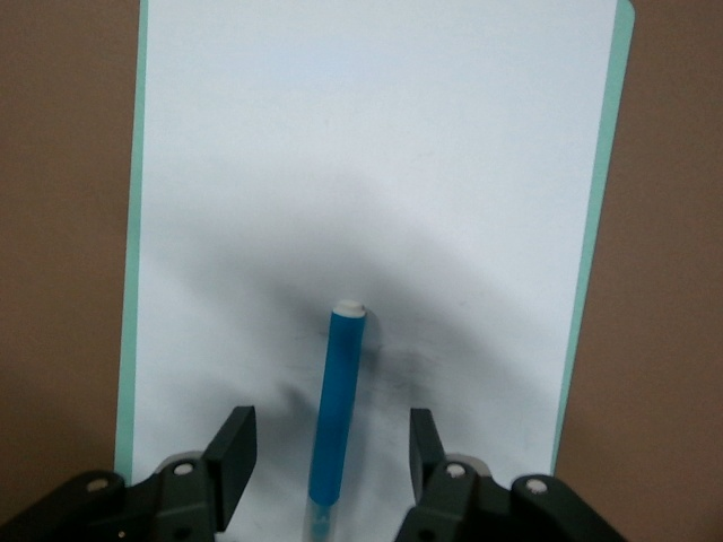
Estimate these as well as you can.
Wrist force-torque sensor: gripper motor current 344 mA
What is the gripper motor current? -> 344 mA
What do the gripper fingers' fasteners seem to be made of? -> They seem to be made of metal.
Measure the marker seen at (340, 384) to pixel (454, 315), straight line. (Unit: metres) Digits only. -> 0.063
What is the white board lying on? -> A brown surface.
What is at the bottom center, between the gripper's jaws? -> It looks like a blue marker with a white end.
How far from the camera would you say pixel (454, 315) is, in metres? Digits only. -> 0.209
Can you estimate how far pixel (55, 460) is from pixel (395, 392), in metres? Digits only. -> 0.183
